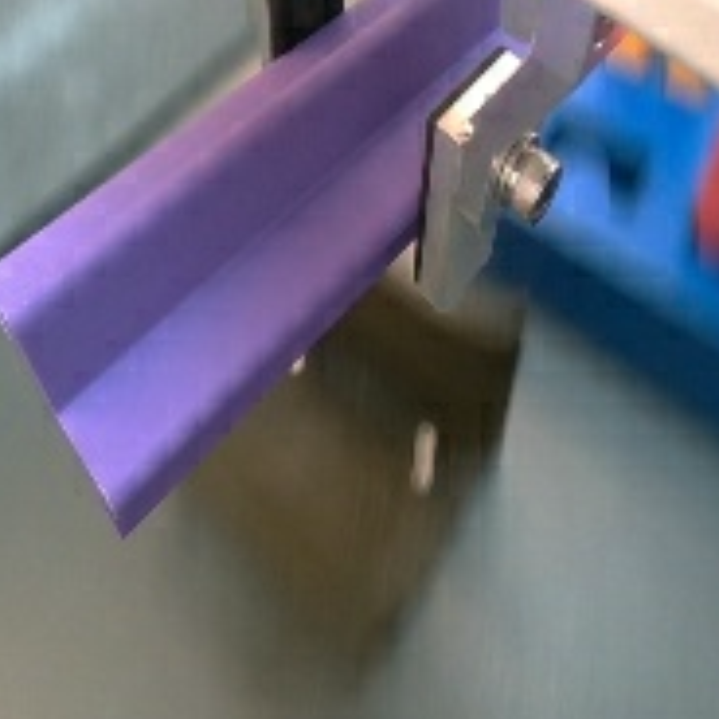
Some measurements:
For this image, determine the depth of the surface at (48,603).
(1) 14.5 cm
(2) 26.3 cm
2
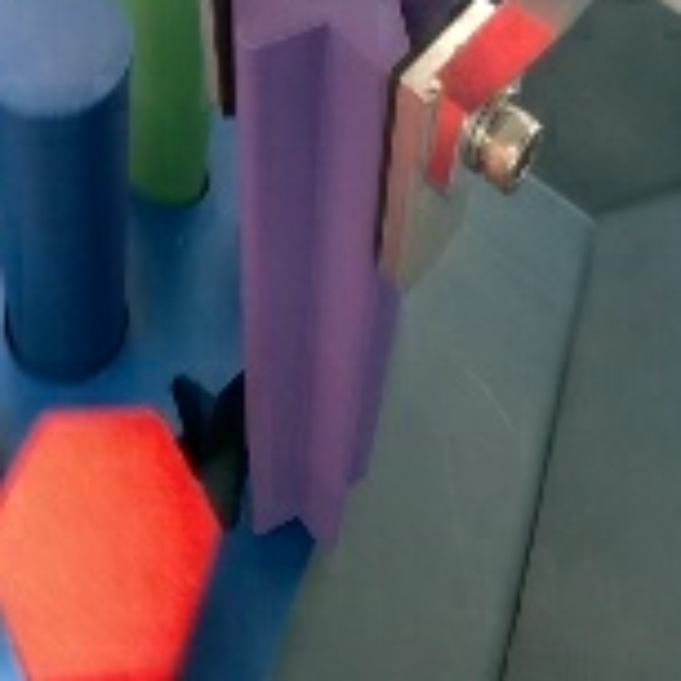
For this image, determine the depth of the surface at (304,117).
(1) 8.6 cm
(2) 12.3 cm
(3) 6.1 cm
2
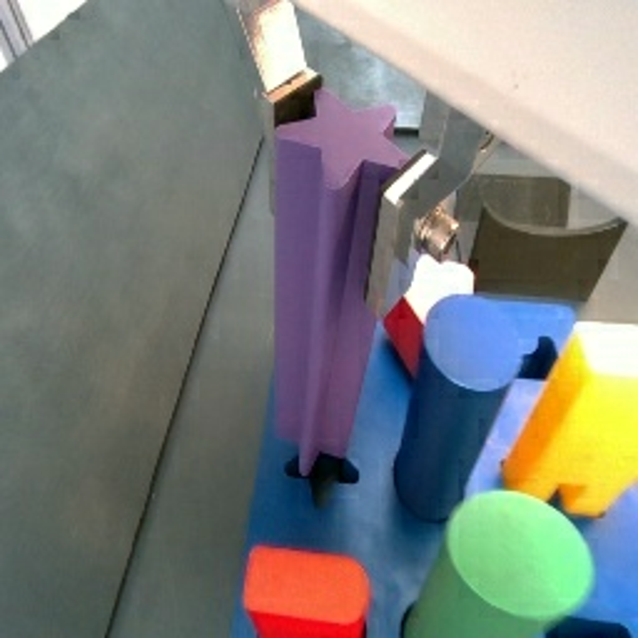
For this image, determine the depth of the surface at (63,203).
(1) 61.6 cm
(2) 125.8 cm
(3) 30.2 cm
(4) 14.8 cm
3
